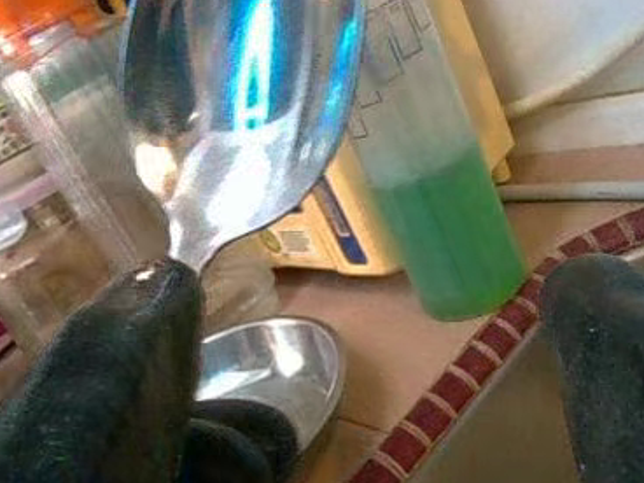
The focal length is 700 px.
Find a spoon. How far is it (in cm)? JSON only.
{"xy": [240, 154], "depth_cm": 12.0}
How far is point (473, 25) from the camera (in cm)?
47.4
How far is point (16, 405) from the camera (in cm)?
6.3
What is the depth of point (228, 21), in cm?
11.8
